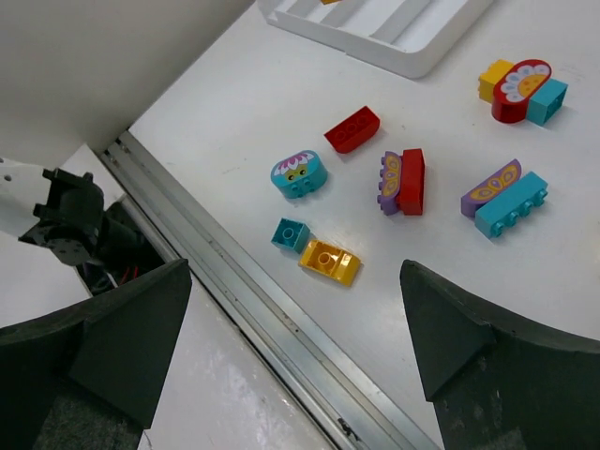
Side offset from my fingertips to the lego at pixel (323, 258)? Round it. Reply in plain English.
=> 0.02m to the right to line up with the lego at pixel (323, 258).
How far forward along the tool axis does the purple brick at pixel (509, 173) sit relative to the gripper's fingertips? Round it. Tell me briefly.
=> Approximately 0.17m.
how much to nudge the hand left or right for the small teal brick at pixel (528, 192)
Round it. Tell me briefly.
=> It comes to 0.20m to the right.
